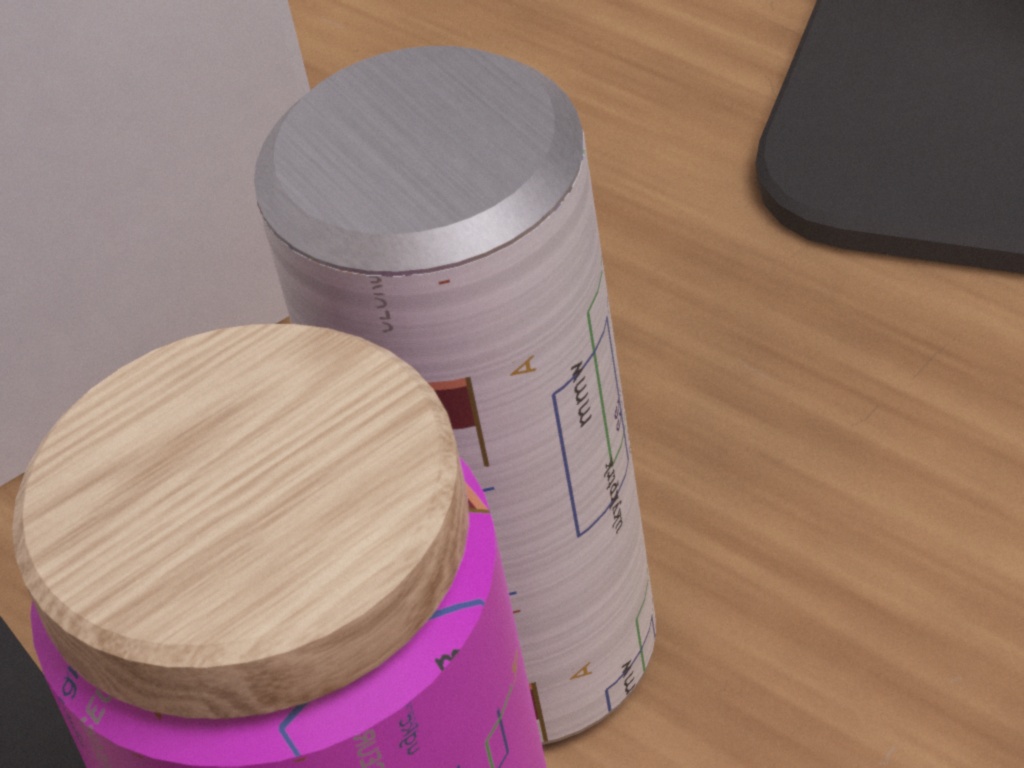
Q: Which is nearer to the camera, would you say: the jar @ (x=270, y=565) or pixel (x=361, y=103)?
A: the jar @ (x=270, y=565)
Q: Which is nearer to the camera, would you say: the can @ (x=496, y=315) or pixel (x=203, y=545)?
A: pixel (x=203, y=545)
Q: Which is nearer to the camera, would you say: pixel (x=606, y=500) or pixel (x=373, y=470)?
A: pixel (x=373, y=470)
Q: Which is nearer to the camera, would you say: pixel (x=236, y=302) or pixel (x=512, y=585)?
A: pixel (x=512, y=585)
